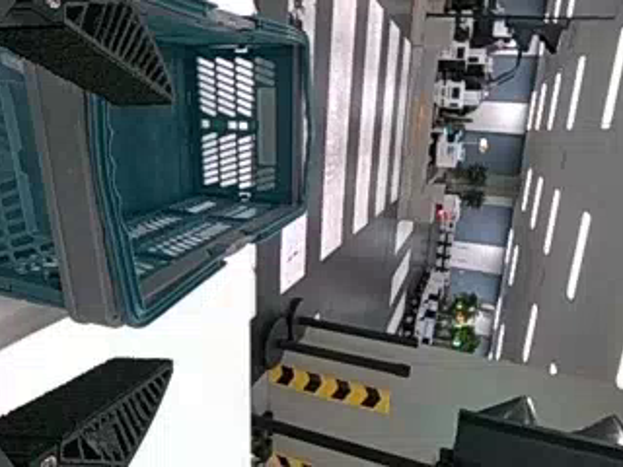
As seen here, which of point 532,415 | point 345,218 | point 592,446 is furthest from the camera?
point 345,218

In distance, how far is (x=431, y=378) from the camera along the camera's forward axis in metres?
2.734

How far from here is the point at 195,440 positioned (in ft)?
2.136

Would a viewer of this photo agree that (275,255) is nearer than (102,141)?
No

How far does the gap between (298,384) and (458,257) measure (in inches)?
479.51

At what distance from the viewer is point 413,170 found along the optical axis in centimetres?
684.1

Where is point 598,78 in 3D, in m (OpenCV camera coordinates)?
(4.254, -2.298, 5.959)

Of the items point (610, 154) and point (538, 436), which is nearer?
point (538, 436)

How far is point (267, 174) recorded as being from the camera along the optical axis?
0.535 metres

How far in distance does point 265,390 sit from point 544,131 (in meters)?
10.115

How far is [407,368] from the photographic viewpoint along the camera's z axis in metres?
2.438

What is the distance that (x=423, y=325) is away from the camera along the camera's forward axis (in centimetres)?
926.6

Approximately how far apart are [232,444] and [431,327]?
9350 mm

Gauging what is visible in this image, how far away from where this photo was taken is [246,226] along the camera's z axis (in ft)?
1.472

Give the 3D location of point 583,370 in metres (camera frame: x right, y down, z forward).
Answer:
(3.253, 1.647, 4.847)

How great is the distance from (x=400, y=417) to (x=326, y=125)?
2062mm

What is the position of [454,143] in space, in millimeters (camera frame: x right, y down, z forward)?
(3036, -1921, 8765)

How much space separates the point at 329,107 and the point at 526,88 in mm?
11847

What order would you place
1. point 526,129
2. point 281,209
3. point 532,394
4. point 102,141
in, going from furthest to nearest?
point 526,129
point 532,394
point 281,209
point 102,141

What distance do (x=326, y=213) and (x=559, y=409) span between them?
2.086 metres

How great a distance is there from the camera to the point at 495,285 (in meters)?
13.400

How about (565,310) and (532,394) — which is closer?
(532,394)

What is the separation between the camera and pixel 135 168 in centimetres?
46.5
